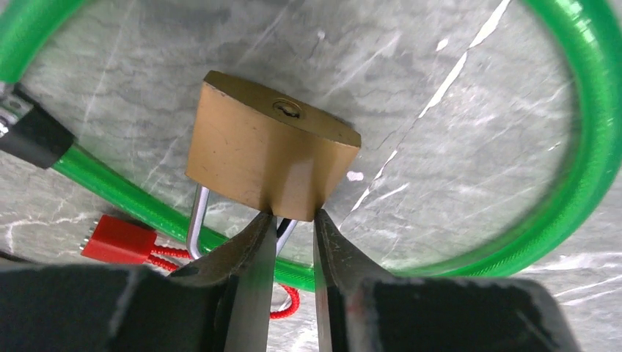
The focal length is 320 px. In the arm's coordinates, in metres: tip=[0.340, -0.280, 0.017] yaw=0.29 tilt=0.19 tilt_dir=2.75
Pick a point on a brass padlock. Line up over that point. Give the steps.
Brass padlock: pixel (275, 149)
Where the gripper would land: (297, 215)
Offset right in the image ≈ -0.005 m
Offset up in the image ≈ 0.045 m
Image right, in the arm's axes = (cos(yaw), sin(yaw)) = (cos(0.29), sin(0.29)) = (0.958, 0.286)
Image up, in the arm's axes = (-sin(yaw), cos(yaw)) = (-0.286, 0.958)
Move = offset right · image right + offset up · image up = -0.005 · (0.958, 0.286) + 0.045 · (-0.286, 0.958) = (-0.018, 0.042) m
Goal = tip + move = (0.340, -0.280) + (-0.018, 0.042) = (0.322, -0.238) m
Distance to move = √((-0.018)² + 0.042²) = 0.046 m
Lined up already (within 0.02 m)? 0.046 ≥ 0.02, so no
